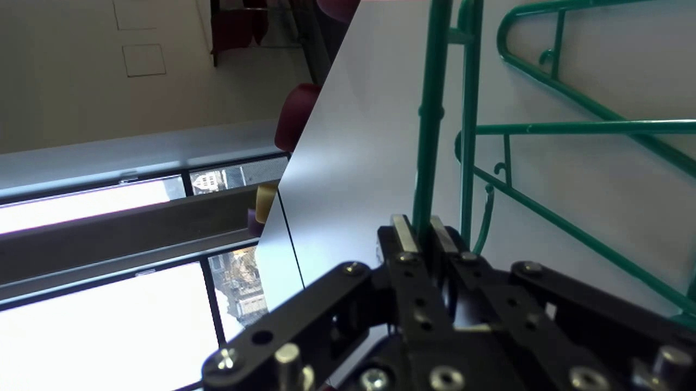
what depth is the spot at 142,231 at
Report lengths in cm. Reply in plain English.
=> The range from the camera to the spot at 142,231 is 271.5 cm.
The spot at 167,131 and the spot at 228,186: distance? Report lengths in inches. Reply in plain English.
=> Measured point to point, the spot at 167,131 and the spot at 228,186 are 36.6 in apart.
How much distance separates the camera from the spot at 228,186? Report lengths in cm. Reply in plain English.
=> The spot at 228,186 sits 340.0 cm from the camera.
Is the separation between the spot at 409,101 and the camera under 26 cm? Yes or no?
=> No.
